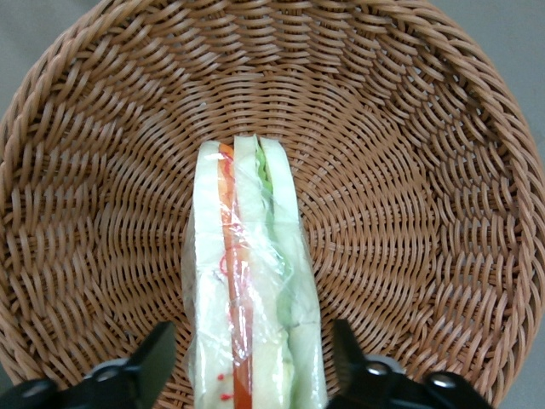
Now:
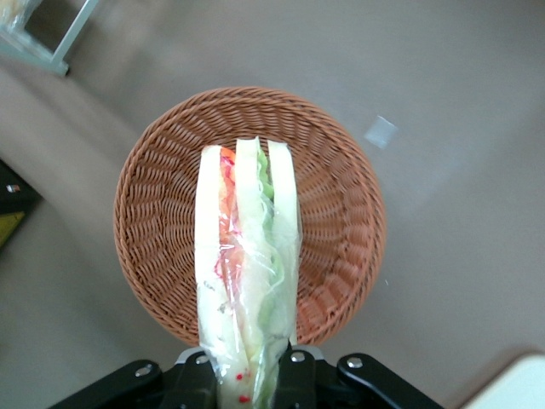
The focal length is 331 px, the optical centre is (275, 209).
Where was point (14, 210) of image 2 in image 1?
out of view
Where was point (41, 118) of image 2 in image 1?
out of view
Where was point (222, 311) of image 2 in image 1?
moved
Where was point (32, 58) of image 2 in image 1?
out of view
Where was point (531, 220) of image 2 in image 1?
out of view
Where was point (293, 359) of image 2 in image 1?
on the gripper
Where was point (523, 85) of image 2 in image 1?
out of view
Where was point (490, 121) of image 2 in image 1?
out of view
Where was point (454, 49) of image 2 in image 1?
out of view
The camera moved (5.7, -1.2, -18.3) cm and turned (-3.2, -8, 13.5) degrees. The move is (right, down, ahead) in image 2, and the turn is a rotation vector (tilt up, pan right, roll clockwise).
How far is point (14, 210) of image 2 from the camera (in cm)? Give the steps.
Match in image 1: out of view, so can't triangulate
Estimated depth ≈ 40.0 cm
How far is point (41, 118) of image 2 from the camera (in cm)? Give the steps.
Match in image 1: out of view, so can't triangulate
Estimated depth ≈ 41.9 cm
